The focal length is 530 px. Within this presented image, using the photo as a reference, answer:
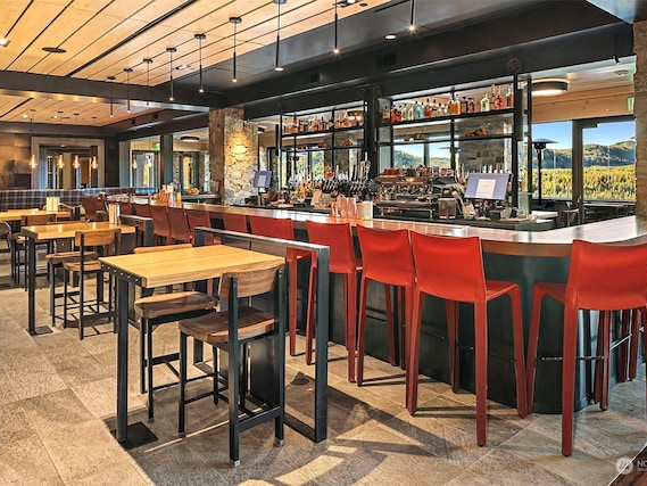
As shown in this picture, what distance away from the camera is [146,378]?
138 inches

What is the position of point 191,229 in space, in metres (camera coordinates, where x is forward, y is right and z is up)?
(5.47, -1.35, 0.14)

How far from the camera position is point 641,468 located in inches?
92.6

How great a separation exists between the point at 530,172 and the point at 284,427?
5.02 meters

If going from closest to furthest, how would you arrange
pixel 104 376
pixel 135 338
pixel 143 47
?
pixel 104 376
pixel 135 338
pixel 143 47

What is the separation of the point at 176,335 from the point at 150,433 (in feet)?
6.01

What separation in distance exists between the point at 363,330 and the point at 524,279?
3.25ft

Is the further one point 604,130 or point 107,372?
point 604,130

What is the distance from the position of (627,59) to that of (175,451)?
5533 millimetres

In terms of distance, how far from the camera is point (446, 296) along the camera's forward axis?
2.71 m

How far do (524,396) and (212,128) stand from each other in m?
9.29

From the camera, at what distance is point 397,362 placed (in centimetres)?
370

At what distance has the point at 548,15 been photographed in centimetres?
528

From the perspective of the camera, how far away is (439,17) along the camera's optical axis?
5.63m

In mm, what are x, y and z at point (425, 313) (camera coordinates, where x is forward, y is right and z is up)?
(3494, 680, -468)

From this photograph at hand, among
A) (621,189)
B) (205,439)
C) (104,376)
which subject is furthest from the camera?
(621,189)

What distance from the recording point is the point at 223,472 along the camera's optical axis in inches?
92.4

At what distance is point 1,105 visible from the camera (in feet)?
39.5

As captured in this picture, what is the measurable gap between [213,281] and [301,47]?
3787 mm

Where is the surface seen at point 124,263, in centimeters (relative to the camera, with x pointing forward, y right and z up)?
(264, -98, -10)

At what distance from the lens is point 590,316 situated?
9.80ft

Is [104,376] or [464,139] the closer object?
[104,376]

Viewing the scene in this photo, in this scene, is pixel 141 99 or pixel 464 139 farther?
pixel 141 99
